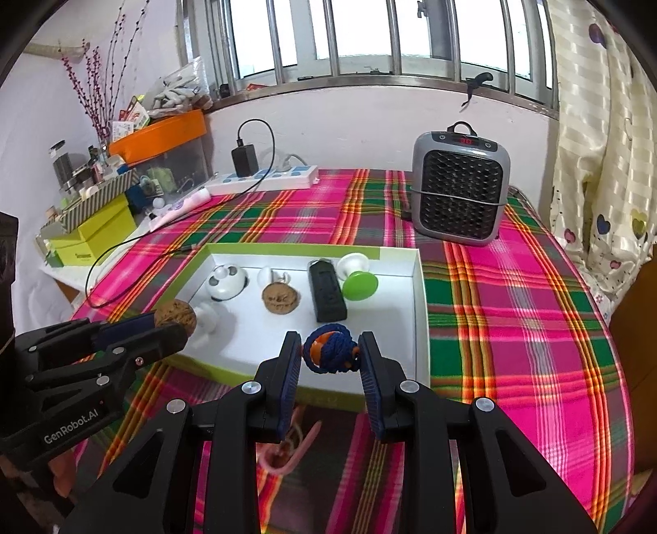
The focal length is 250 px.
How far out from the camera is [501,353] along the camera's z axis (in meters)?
0.171

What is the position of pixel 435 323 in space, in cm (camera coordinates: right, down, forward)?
(9.5, 4.2, 20.5)

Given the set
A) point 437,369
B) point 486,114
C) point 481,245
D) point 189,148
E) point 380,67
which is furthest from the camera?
point 189,148

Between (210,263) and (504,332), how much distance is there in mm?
328

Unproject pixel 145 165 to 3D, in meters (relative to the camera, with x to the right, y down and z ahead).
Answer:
(-0.453, -0.274, 0.466)

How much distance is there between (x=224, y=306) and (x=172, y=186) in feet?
1.546

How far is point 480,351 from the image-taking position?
0.177 meters

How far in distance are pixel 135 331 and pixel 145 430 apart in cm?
10.9

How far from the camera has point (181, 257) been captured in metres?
0.330

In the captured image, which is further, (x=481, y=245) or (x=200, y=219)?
(x=200, y=219)

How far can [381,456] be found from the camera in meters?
0.131

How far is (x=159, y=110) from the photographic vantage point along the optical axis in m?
0.387

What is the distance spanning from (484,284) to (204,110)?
0.759 m

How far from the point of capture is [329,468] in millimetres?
128

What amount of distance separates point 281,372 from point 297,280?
0.179m

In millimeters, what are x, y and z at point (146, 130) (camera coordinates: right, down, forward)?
(-407, -328, 390)

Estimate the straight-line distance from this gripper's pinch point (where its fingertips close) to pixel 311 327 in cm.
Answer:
8.9

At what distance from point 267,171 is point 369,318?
1.251 feet

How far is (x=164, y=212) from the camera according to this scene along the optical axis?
432 mm

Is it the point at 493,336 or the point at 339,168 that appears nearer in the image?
the point at 493,336

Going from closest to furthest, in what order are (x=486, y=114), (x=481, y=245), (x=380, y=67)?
(x=481, y=245) < (x=486, y=114) < (x=380, y=67)

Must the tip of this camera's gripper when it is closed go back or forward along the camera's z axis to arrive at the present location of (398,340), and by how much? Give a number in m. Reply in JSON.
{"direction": "forward", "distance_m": 0.067}

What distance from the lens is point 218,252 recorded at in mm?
284

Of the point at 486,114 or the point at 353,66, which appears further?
the point at 353,66

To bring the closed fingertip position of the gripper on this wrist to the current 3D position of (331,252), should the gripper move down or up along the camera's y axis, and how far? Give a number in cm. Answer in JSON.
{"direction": "up", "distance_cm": 5.9}

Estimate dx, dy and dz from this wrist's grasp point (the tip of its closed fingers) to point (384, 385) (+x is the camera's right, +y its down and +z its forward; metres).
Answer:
(0.019, 0.002, -0.049)

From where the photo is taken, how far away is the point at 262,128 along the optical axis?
1.829 feet
